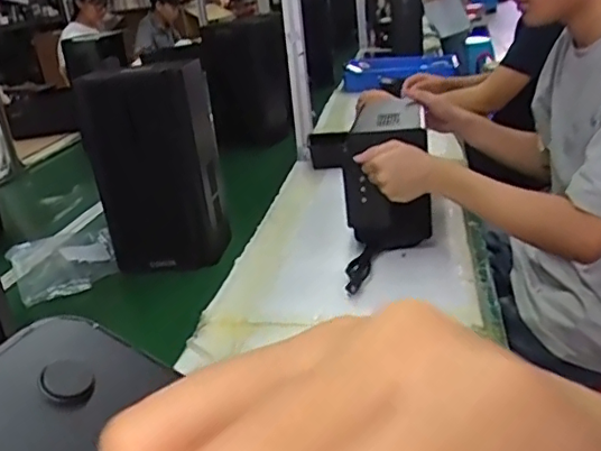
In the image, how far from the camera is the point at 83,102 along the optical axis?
3.509 feet

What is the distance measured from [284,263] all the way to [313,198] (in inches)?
18.30

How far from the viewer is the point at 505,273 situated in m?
1.202

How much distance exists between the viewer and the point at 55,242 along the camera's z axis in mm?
1265

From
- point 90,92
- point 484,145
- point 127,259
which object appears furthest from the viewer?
point 484,145

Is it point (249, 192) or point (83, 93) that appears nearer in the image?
point (83, 93)

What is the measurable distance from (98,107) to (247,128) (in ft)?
2.468

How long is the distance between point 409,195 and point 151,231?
45.2 cm

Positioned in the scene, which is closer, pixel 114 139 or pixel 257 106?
pixel 114 139

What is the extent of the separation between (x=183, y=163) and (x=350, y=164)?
279 mm

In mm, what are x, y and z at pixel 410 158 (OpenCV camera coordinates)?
(172, -104, 989)

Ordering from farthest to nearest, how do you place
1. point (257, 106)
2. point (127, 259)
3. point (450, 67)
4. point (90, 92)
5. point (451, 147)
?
point (450, 67), point (257, 106), point (451, 147), point (127, 259), point (90, 92)

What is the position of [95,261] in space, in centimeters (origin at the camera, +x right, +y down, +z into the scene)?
(-38.6, 6.9, 120.2)

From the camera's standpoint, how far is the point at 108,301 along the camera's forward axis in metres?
1.098

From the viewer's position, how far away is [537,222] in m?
0.947

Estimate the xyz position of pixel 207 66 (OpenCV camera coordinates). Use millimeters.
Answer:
(-268, -460, 1846)

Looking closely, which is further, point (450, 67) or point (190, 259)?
point (450, 67)

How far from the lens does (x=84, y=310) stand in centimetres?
107.1

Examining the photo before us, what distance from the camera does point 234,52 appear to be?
1.752 meters

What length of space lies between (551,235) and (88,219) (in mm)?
901

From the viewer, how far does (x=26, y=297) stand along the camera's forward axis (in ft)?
3.517

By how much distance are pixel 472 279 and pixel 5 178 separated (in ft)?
4.681

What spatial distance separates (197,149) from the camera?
108.6 centimetres
